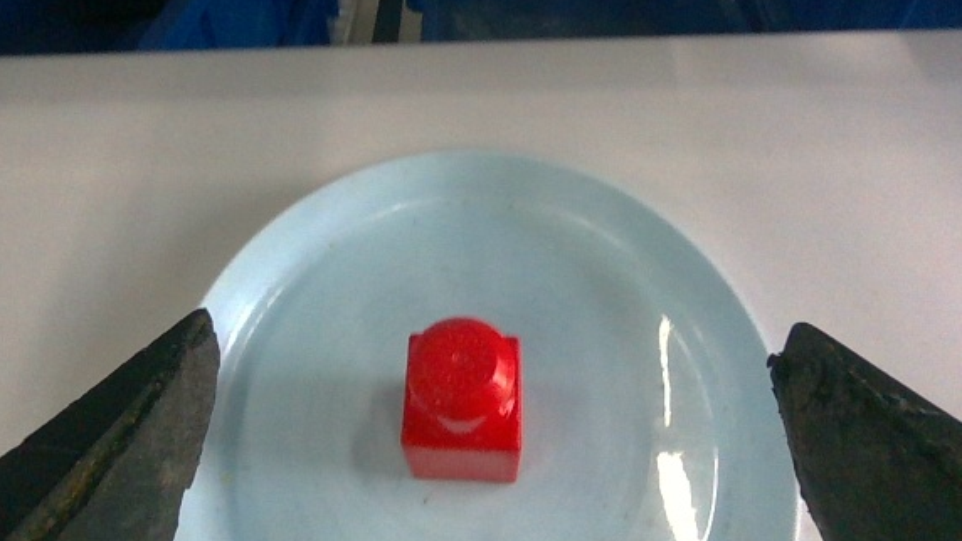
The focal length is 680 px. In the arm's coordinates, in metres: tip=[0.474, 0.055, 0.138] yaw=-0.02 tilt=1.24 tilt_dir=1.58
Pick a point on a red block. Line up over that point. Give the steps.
Red block: pixel (463, 372)
Going straight down, the gripper lands at: (490, 536)
Gap right in the image ≈ -0.005 m
Gap up in the image ≈ 0.022 m
Image right, in the arm's axes = (cos(yaw), sin(yaw)) = (cos(-0.02), sin(-0.02)) = (1.000, -0.020)
Image up, in the arm's axes = (-sin(yaw), cos(yaw)) = (0.020, 1.000)
Move = gap right × image right + gap up × image up = -0.005 × (1.000, -0.020) + 0.022 × (0.020, 1.000) = (-0.005, 0.022) m
Target = tip + move = (0.474, 0.055) + (-0.005, 0.022) = (0.469, 0.077) m
Distance to move = √((-0.005)² + 0.022²) = 0.023 m
Lined up to begin with (within 0.02 m)? 0.023 ≥ 0.02, so no
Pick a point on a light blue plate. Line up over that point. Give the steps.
Light blue plate: pixel (656, 462)
Going straight down, the gripper lands at: (490, 536)
Gap right in the image ≈ 0.051 m
Gap up in the image ≈ 0.019 m
Image right, in the arm's axes = (cos(yaw), sin(yaw)) = (cos(-0.02), sin(-0.02)) = (1.000, -0.020)
Image up, in the arm's axes = (-sin(yaw), cos(yaw)) = (0.020, 1.000)
Move = gap right × image right + gap up × image up = 0.051 × (1.000, -0.020) + 0.019 × (0.020, 1.000) = (0.051, 0.018) m
Target = tip + move = (0.474, 0.055) + (0.051, 0.018) = (0.525, 0.073) m
Distance to move = √(0.051² + 0.018²) = 0.054 m
Lined up to begin with (within 0.02 m)? 0.054 ≥ 0.02, so no
